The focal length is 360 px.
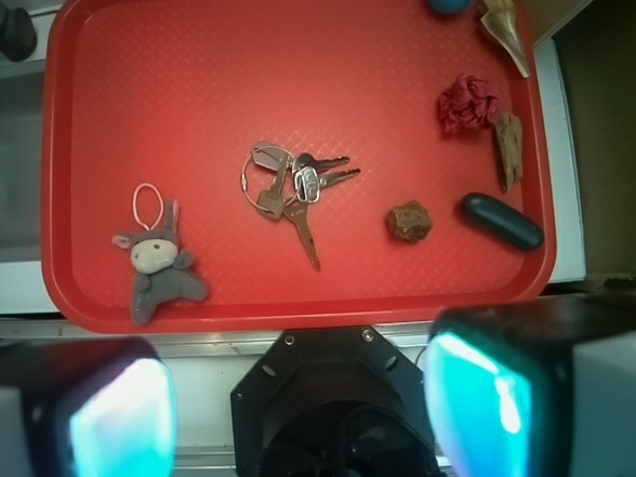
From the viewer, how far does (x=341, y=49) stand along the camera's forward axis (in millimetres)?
294

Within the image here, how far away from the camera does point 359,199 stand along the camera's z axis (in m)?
0.290

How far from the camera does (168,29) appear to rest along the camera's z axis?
0.285 m

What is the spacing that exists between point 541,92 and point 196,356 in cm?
36.6

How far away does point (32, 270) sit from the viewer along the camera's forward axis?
10.65 inches

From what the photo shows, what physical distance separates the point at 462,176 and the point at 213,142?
206 millimetres

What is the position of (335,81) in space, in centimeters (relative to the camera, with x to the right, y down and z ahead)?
(1.5, -13.0, 29.3)

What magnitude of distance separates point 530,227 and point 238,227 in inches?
9.19

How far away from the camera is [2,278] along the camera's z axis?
0.269 metres

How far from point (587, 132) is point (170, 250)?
0.348 metres

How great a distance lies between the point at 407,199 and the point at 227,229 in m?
0.147

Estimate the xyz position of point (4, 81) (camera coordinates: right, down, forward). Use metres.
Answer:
(-0.275, -0.138, 0.275)

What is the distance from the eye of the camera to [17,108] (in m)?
0.275

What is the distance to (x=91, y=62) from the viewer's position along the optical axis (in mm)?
280

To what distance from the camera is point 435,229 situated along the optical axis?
294mm

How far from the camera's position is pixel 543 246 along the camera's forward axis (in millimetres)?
290

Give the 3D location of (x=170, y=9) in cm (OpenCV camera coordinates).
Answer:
(-12.6, -19.6, 28.6)

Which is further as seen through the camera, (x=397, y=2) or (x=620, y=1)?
(x=397, y=2)

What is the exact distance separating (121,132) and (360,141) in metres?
0.196
